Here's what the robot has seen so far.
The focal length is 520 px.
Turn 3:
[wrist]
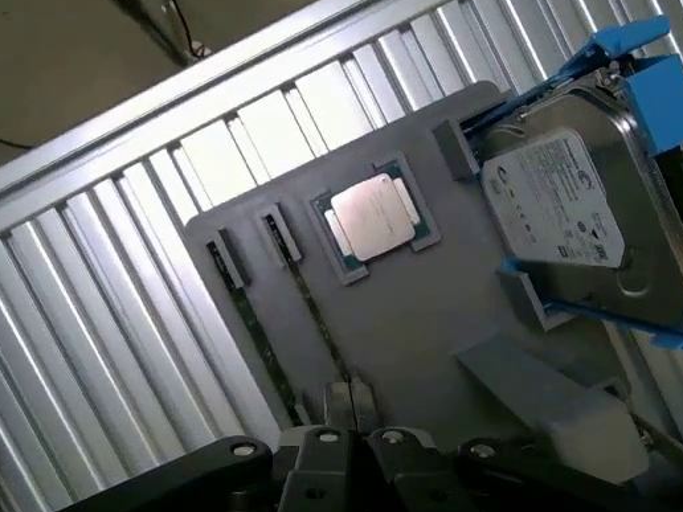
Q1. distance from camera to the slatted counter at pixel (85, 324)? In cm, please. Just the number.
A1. 31.8

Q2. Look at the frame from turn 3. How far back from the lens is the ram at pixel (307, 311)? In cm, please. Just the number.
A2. 31.4

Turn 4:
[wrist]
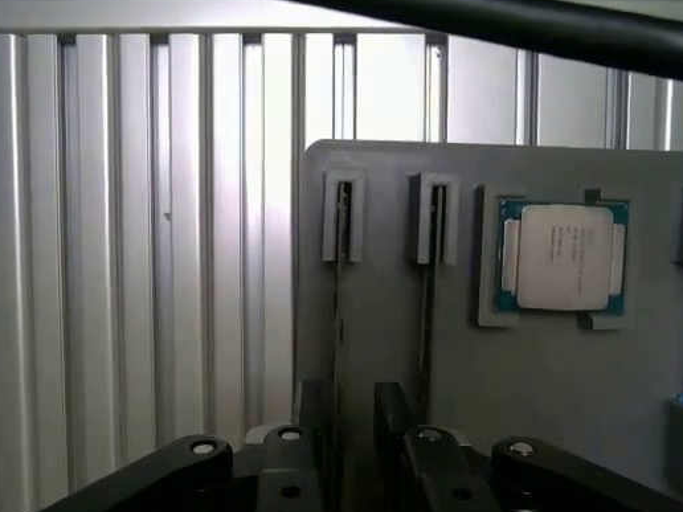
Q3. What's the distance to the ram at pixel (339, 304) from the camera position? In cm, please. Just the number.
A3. 21.6

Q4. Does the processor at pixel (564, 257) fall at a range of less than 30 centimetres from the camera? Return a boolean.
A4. True

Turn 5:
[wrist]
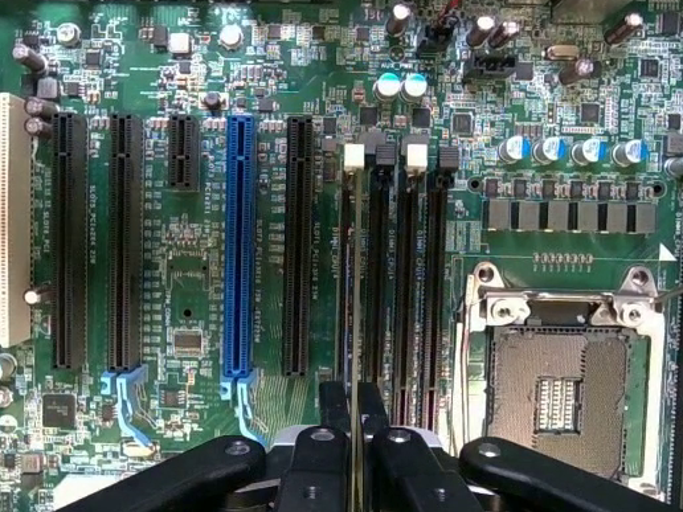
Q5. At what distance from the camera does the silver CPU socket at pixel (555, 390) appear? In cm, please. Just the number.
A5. 19.5

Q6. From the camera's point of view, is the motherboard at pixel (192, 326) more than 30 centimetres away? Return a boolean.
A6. False

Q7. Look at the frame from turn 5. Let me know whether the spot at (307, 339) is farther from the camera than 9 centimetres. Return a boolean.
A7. True

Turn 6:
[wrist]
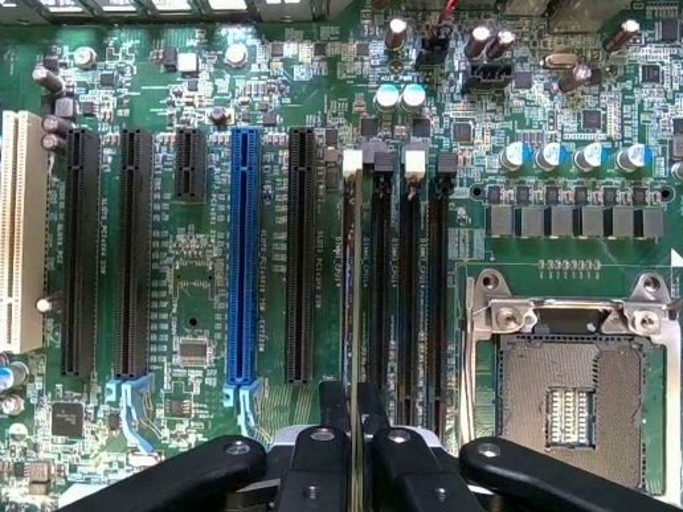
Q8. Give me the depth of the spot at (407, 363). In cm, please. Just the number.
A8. 18.7

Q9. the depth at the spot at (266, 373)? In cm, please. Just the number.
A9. 19.0

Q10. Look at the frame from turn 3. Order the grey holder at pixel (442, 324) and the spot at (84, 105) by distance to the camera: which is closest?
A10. grey holder at pixel (442, 324)

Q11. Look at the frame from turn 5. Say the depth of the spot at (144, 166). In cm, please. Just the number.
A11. 18.4

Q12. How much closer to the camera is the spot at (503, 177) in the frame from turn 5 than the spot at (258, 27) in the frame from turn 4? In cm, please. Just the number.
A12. 3.0

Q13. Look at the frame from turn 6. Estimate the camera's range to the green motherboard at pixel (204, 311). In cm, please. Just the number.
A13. 19.1

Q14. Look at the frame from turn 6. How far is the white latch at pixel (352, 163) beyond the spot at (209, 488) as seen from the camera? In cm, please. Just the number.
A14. 8.3

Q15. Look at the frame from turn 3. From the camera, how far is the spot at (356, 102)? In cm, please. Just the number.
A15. 31.7

